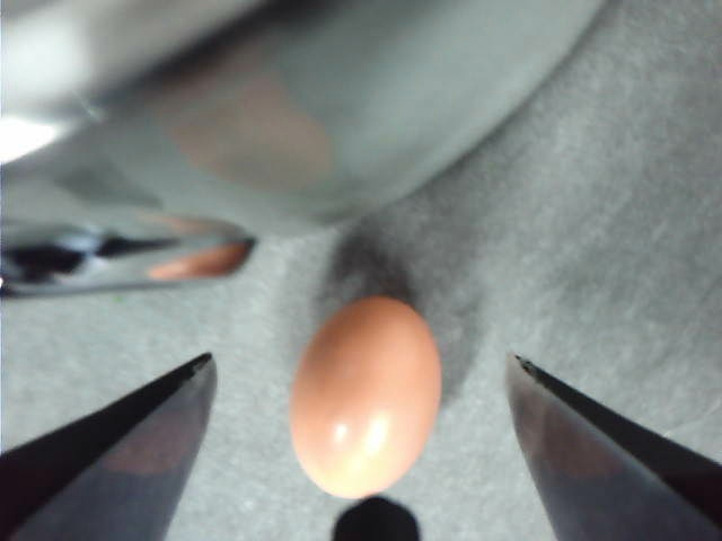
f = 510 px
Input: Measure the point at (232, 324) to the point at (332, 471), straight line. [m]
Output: About 0.063m.
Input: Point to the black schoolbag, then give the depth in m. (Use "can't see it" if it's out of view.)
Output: can't see it
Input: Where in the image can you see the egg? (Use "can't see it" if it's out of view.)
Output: (367, 395)
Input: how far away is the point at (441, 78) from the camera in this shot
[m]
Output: About 0.085m.
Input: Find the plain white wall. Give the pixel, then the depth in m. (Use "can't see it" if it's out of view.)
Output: can't see it
